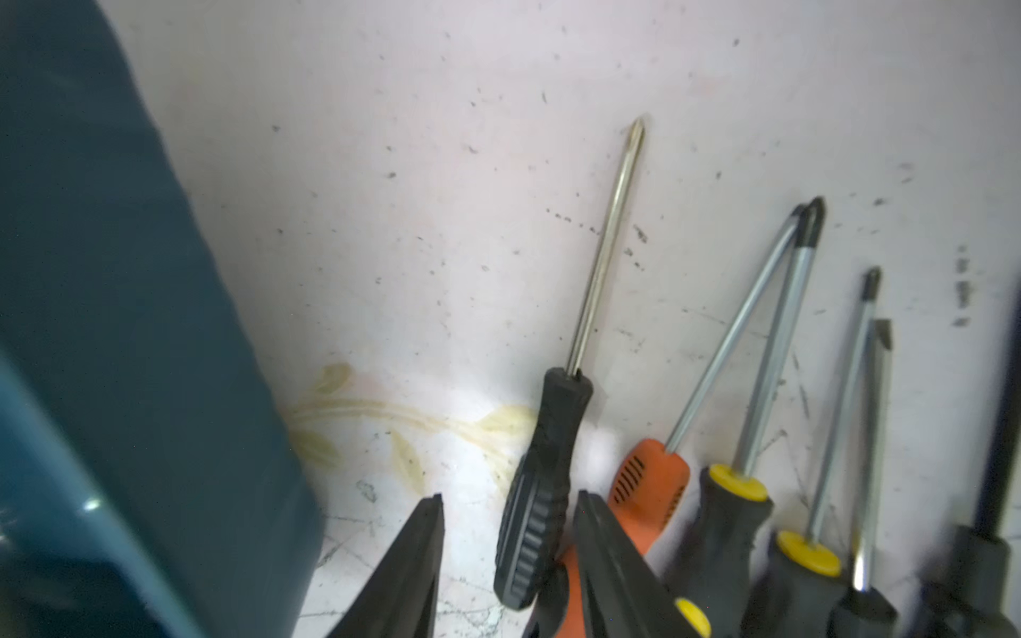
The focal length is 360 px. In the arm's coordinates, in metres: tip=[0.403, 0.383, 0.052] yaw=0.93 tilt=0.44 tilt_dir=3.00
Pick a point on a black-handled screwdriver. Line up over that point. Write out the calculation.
Black-handled screwdriver: pixel (544, 481)
Going straight down, the gripper lands at: (520, 480)
Gap right in the image ≈ 0.009 m
Gap up in the image ≈ 0.002 m
Image right, in the arm's axes = (cos(yaw), sin(yaw)) = (cos(0.93), sin(0.93)) = (0.598, 0.802)
Image up, in the arm's axes = (-sin(yaw), cos(yaw)) = (-0.802, 0.598)
Move = gap right · image right + gap up · image up = 0.009 · (0.598, 0.802) + 0.002 · (-0.802, 0.598) = (0.004, 0.008) m
Goal = tip + move = (0.403, 0.383) + (0.004, 0.008) = (0.407, 0.391) m
Length of the move = √(0.004² + 0.008²) = 0.009 m
Already lined up (within 0.02 m)? 0.009 < 0.02, so yes
